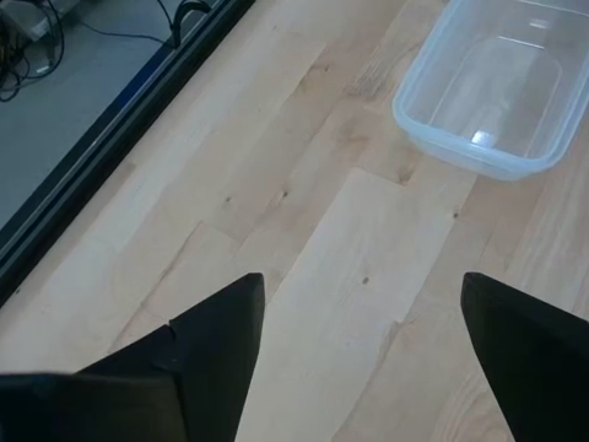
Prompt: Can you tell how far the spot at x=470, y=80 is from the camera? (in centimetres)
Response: 33.9

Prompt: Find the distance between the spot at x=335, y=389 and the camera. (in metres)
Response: 0.266

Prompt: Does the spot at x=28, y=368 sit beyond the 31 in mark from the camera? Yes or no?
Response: no

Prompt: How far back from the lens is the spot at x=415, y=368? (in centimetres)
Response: 25.8

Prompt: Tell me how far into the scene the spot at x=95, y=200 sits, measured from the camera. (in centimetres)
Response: 38.4

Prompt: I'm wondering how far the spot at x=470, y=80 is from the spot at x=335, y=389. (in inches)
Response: 11.0

